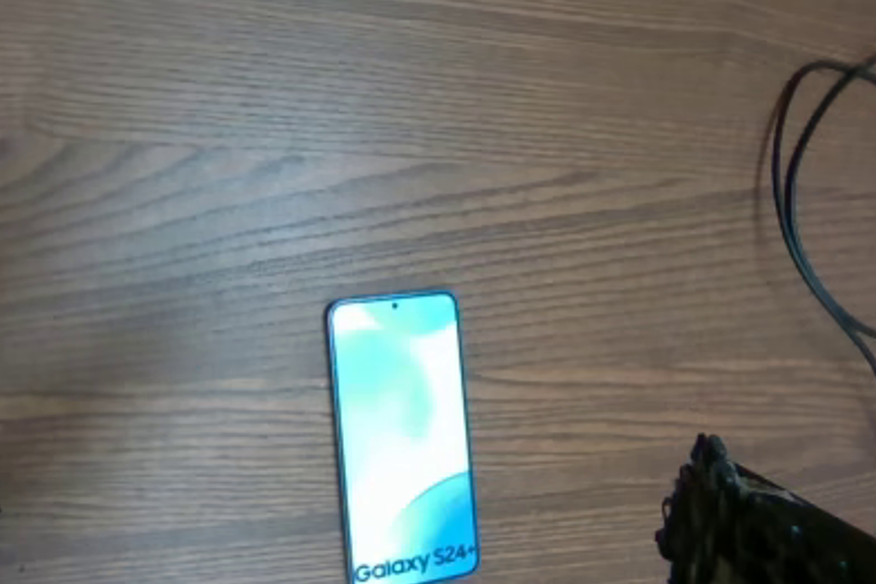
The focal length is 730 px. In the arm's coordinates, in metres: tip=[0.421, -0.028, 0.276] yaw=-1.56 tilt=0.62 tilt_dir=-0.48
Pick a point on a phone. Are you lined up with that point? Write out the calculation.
Phone: at (395, 342)
Going straight down, the gripper lands at: (156, 343)
Error right in the picture ≈ 0.126 m
Error up in the picture ≈ 0.000 m
Picture right, in the arm's axes = (cos(yaw), sin(yaw)) = (cos(-1.56), sin(-1.56)) = (0.011, -1.000)
Picture up, in the arm's axes = (-sin(yaw), cos(yaw)) = (1.000, 0.011)
Move = error right × picture right + error up × picture up = 0.126 × (0.011, -1.000) + 0.000 × (1.000, 0.011) = (0.001, -0.126) m
Goal = tip + move = (0.421, -0.028) + (0.001, -0.126) = (0.422, -0.154) m
Distance to move = √(0.001² + (-0.126)²) = 0.126 m
Lined up (within 0.02 m)? 0.126 ≥ 0.02, so no
